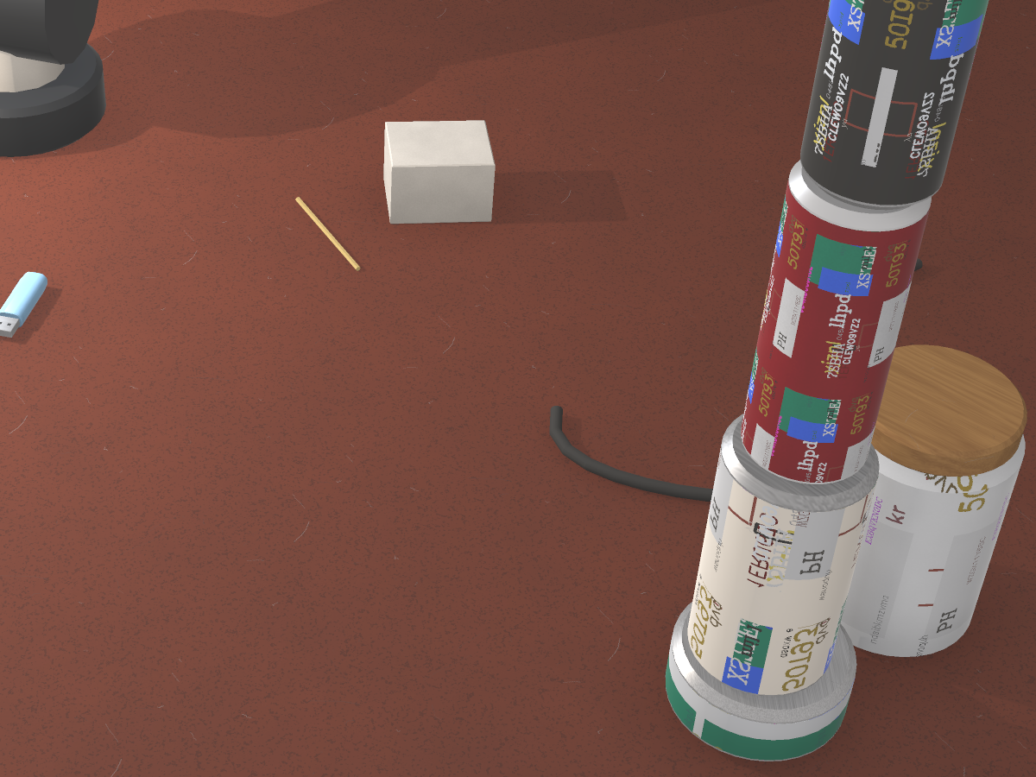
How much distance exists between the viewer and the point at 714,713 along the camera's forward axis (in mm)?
845

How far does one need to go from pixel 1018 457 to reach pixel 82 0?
25.64 inches

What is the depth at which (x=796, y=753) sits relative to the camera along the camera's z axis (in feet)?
2.802

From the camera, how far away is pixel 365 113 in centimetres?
125.3

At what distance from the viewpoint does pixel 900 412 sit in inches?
33.29

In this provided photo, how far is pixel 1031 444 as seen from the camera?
1041 mm

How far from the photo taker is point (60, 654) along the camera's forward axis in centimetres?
88.0

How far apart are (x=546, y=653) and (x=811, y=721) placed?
13.2cm

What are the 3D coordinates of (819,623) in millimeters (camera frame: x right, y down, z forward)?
(130, 101, 814)

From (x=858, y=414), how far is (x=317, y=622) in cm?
29.8

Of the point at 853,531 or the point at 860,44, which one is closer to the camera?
the point at 860,44

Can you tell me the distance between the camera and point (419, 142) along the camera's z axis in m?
1.153

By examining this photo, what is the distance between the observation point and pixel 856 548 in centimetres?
80.0

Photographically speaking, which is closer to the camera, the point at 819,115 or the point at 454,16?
the point at 819,115

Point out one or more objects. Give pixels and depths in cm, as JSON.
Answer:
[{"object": "jar", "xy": [934, 500], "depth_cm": 84.0}]

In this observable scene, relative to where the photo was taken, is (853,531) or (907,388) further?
(907,388)

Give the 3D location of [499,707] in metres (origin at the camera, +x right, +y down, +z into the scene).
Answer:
(-0.009, 0.147, 0.873)

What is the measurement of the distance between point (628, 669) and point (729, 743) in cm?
6.7
